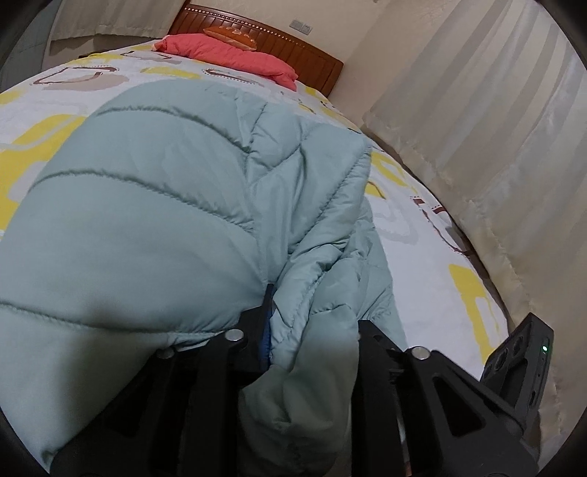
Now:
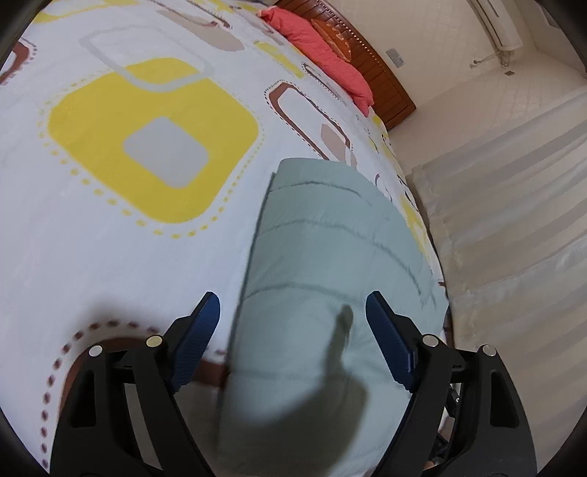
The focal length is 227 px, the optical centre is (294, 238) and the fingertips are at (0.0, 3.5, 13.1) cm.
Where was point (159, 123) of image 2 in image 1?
[34, 166]
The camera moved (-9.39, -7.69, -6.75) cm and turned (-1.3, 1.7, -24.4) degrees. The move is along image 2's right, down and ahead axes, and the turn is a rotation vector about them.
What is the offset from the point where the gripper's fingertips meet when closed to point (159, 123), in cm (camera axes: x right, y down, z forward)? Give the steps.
Same point in image 1: (34, 166)
Lens distortion: too large to triangulate
Depth ≈ 15.0 cm
Right of the camera ≈ -11.6 cm
Down from the camera ≈ -9.9 cm
Offset = (right, down, depth) - fingertips = (-11.6, -9.9, 15.0) - (0.0, 3.5, 13.1) = (-11.6, -13.4, 1.9) cm
Between the fingers? no
